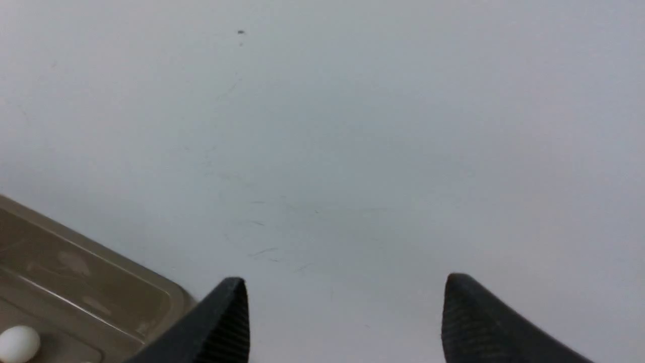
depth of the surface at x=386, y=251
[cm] 37 cm.
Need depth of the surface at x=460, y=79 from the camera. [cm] About 27 cm from the camera.
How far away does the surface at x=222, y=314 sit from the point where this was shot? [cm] Roughly 9 cm from the viewpoint.
